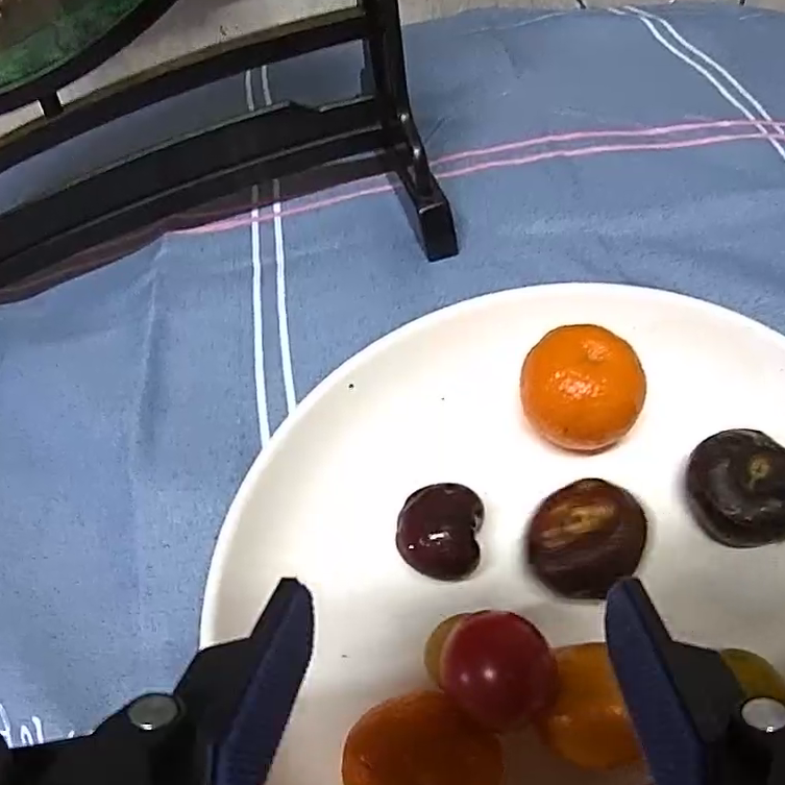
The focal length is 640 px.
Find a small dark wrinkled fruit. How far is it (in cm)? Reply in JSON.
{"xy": [749, 490], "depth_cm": 20.0}
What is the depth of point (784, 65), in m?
0.377
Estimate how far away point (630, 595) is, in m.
0.109
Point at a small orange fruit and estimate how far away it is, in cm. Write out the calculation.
Position in the image: (581, 377)
Edges: (583, 324), (583, 451)
Apparent size = 451 - 324 = 127 px
Physical size ≈ 4.5 cm
Distance = focal length * physical size / apparent size = 640 * 4.5 / 127 = 22.7 cm
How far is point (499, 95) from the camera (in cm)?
37.1
